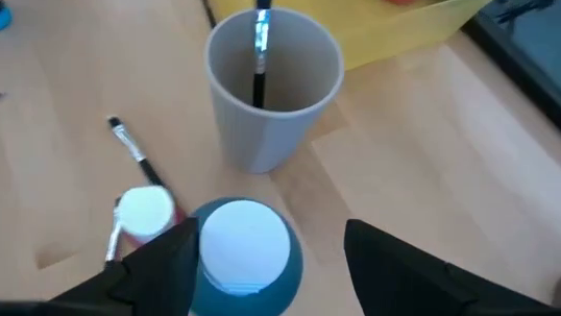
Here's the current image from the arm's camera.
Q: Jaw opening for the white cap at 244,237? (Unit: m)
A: 0.026 m
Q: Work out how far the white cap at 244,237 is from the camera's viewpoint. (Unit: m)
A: 0.099 m
